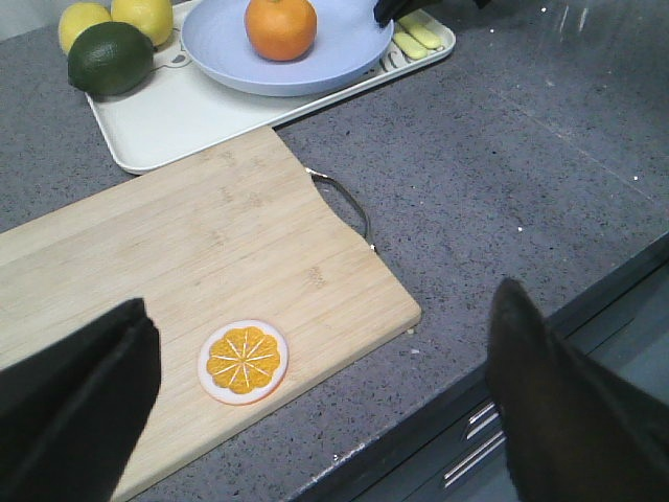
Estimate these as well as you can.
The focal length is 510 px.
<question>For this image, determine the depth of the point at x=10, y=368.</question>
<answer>0.075 m.</answer>
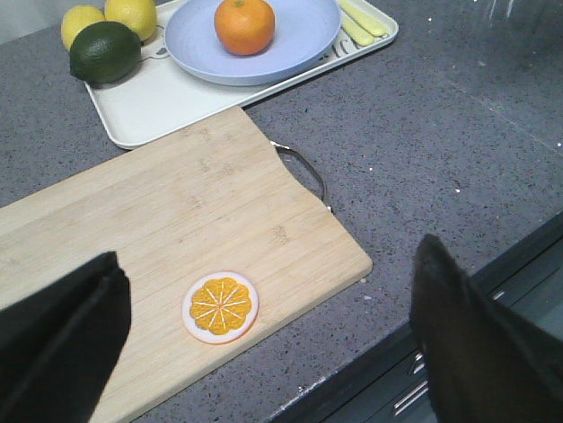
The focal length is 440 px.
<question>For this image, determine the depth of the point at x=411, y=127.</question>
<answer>0.456 m.</answer>
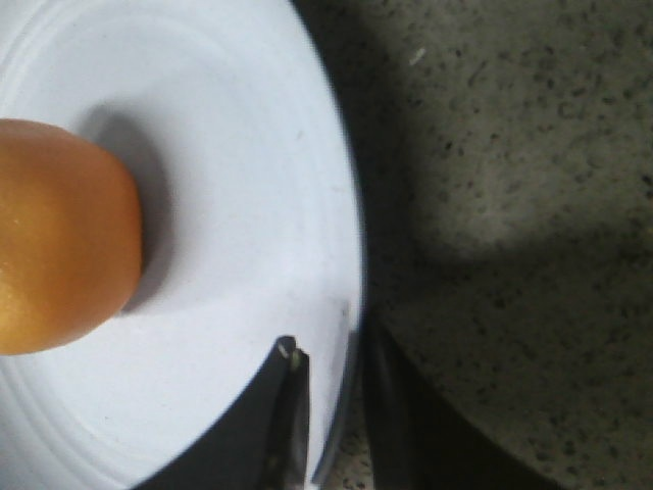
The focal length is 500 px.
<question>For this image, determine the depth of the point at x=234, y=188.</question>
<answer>0.156 m.</answer>
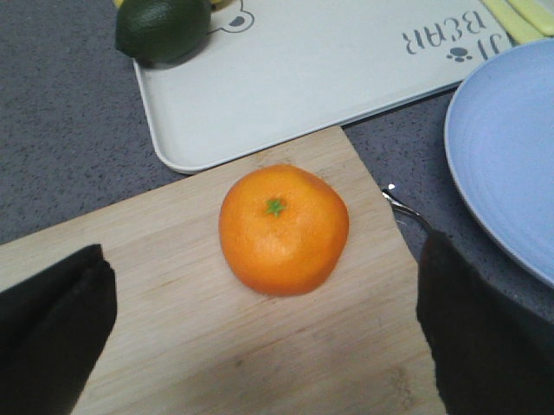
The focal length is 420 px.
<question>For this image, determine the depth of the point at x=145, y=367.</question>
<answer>0.238 m.</answer>
